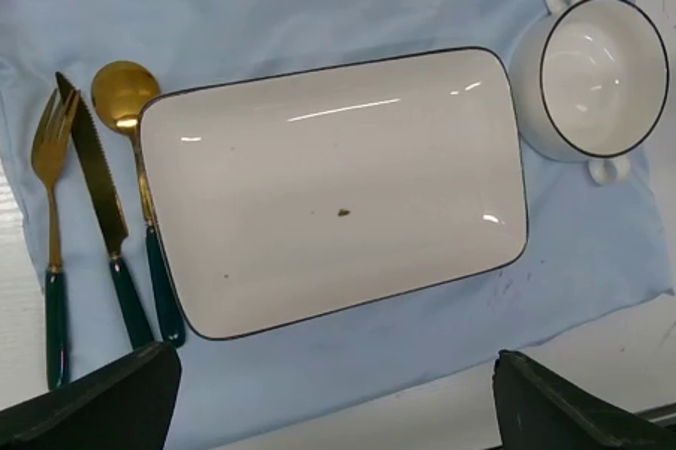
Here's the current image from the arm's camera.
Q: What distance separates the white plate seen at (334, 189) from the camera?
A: 39.9 centimeters
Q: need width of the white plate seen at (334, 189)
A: 15.4 centimeters
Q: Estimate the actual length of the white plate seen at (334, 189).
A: 25.1 centimeters
